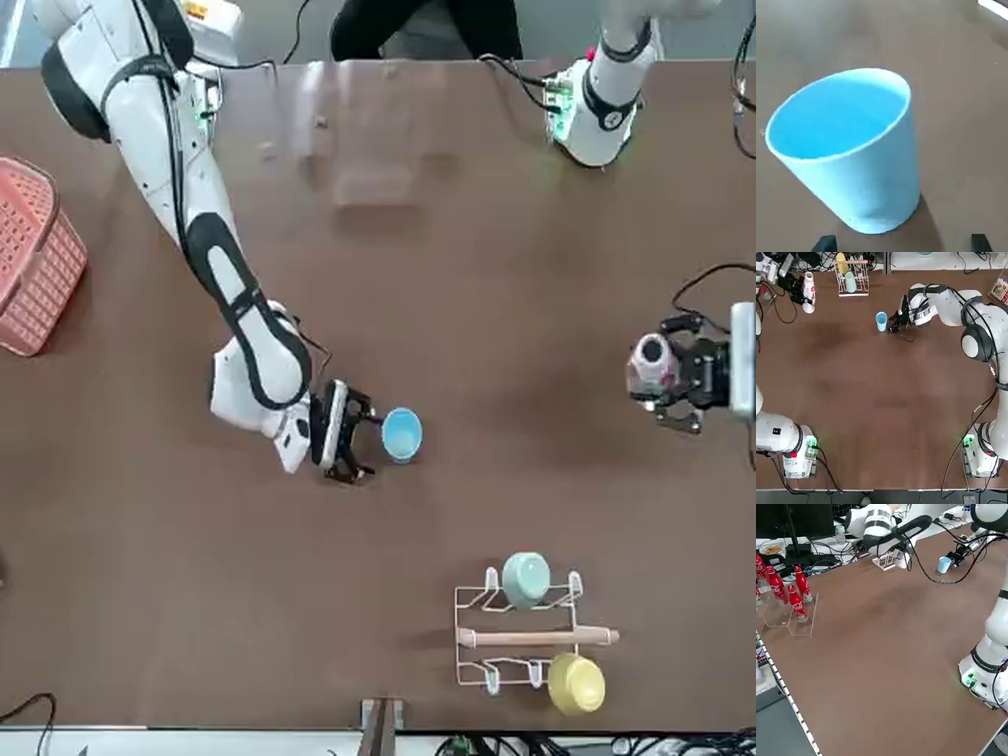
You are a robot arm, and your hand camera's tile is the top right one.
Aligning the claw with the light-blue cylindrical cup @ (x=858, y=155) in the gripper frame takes 18 mm left and 52 mm up.
